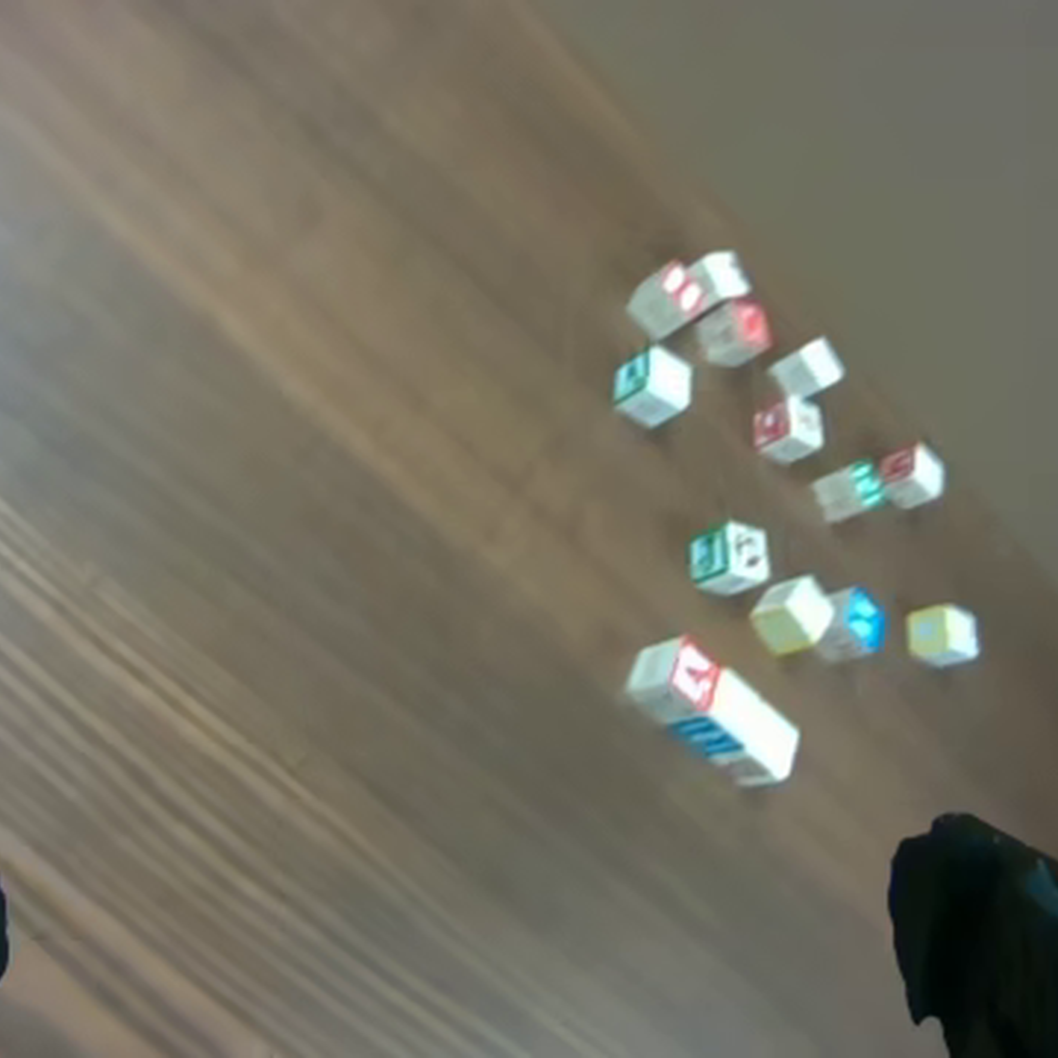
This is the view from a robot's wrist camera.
Grasp planning: width of the soccer-ball cube at <733, 545> (mm)? Leave out the unit.
44
What's the distance from my viewpoint to the pale figure cube at <803, 371> (mm)? Leave out the unit.
640
Distance of the soccer-ball cube at <733, 545> from the lens (mm)? Leave out the unit.
523
